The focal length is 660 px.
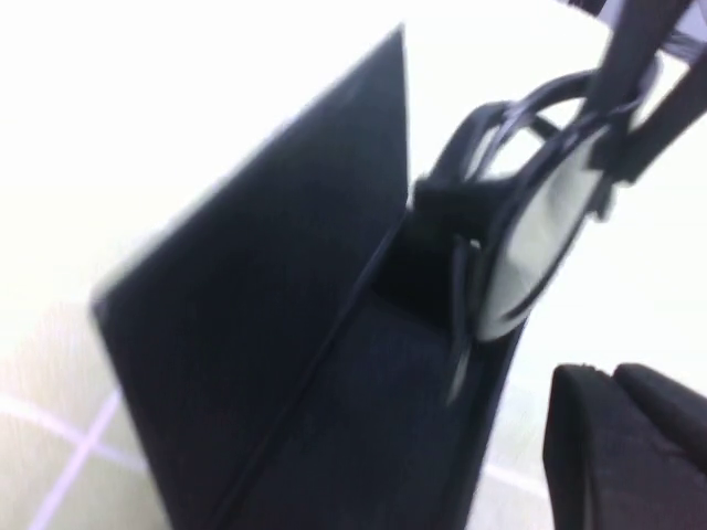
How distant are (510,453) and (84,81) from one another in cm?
25.7

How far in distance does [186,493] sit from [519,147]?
31.7 cm

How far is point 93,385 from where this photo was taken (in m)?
0.217

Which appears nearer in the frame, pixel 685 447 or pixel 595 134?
pixel 685 447

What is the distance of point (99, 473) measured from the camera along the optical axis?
20.0cm

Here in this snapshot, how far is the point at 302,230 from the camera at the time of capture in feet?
0.613

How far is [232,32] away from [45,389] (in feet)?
0.877

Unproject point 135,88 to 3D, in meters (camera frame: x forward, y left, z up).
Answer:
(0.332, 0.106, 0.092)

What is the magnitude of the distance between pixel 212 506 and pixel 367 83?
13.2cm

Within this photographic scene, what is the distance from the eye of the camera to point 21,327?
0.729ft

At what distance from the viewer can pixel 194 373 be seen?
15.1 centimetres

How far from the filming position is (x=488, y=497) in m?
0.232

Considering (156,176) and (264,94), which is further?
(264,94)

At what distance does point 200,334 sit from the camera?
149 millimetres

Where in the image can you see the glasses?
[520,228]

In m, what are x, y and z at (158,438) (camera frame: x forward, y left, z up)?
(0.143, 0.041, -0.035)

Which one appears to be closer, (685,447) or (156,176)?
(685,447)

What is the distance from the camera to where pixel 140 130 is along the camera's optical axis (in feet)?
1.018
